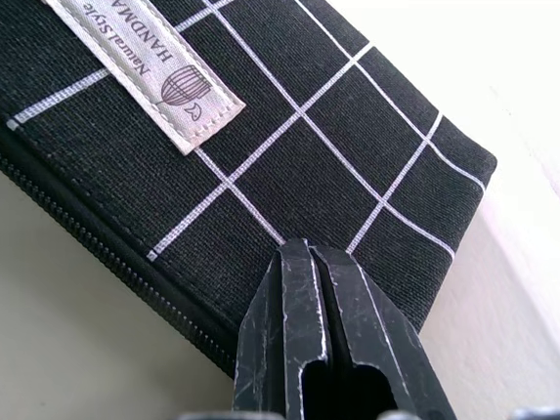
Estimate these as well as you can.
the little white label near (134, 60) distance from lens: 97 mm
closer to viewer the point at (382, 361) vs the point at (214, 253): the point at (382, 361)
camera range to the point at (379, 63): 145 mm
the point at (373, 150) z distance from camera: 128 mm
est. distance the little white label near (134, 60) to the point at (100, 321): 64 mm
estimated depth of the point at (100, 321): 82 mm
